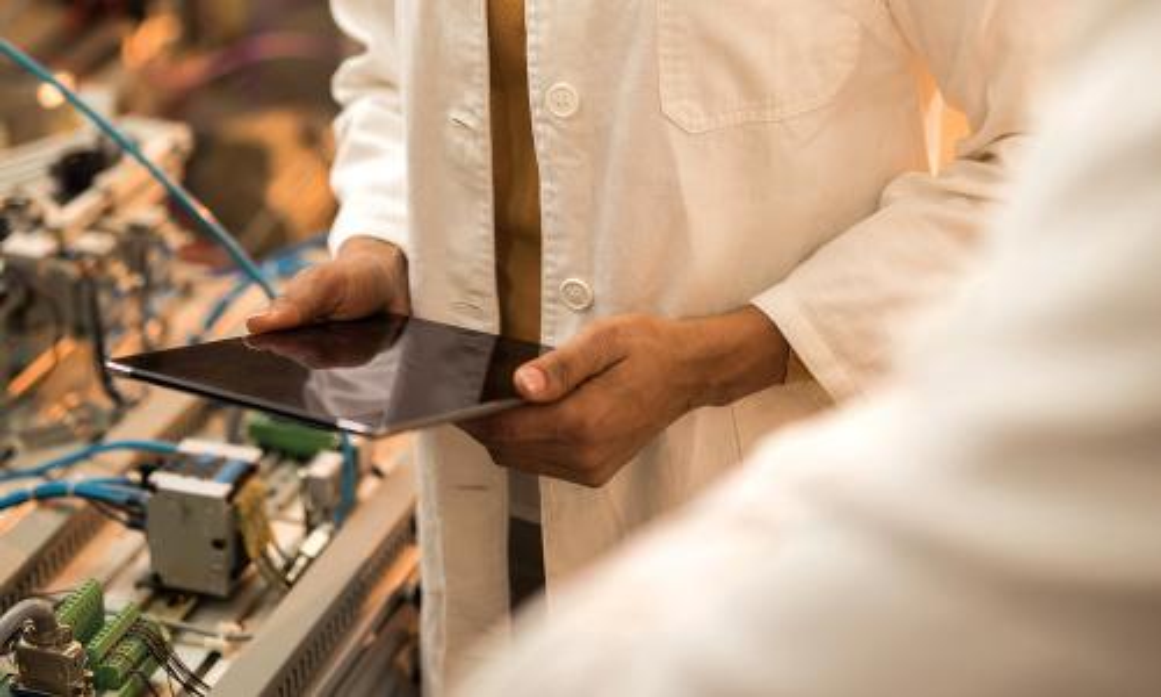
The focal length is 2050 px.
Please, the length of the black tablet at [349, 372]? About 0.23 m.
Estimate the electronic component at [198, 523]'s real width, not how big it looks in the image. I'd say 0.06 m.
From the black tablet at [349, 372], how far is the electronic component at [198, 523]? The distance is about 0.20 m.
